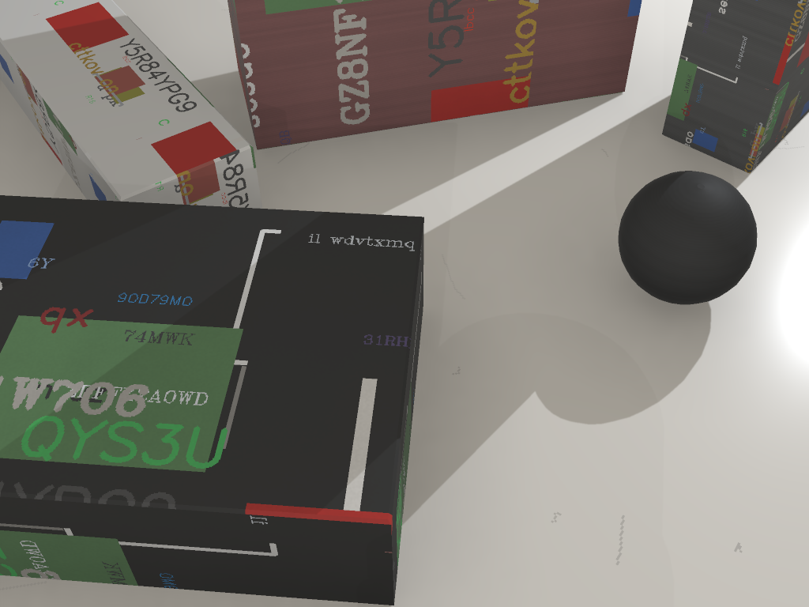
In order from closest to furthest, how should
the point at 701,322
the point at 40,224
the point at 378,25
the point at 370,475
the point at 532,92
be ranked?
the point at 370,475 < the point at 40,224 < the point at 701,322 < the point at 378,25 < the point at 532,92

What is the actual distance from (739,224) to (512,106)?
12.9cm

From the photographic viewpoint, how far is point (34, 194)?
0.358 metres

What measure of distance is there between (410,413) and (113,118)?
0.496ft

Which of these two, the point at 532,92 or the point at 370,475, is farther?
the point at 532,92

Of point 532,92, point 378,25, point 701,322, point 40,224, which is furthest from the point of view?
point 532,92

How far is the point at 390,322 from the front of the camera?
0.841 ft

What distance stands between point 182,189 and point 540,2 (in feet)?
0.498

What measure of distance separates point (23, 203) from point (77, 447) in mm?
97

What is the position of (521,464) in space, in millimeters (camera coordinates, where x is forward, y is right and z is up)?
(275, 34, -46)

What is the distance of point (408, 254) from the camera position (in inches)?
10.78

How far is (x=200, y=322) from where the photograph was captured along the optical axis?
0.843 ft

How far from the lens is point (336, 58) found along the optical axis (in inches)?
13.93

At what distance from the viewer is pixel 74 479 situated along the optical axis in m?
0.223

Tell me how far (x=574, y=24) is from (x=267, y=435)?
0.720 ft

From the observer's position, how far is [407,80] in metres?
0.368

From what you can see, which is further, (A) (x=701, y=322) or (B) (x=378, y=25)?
(B) (x=378, y=25)

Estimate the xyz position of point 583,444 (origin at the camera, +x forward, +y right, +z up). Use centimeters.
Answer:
(27.9, 5.2, -4.1)

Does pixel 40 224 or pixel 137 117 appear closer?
pixel 40 224

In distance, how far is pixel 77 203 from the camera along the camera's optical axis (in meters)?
0.290

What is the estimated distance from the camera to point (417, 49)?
1.179 feet

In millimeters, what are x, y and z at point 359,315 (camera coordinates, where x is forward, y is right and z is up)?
(258, -12, -3)

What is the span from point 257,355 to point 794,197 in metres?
0.216
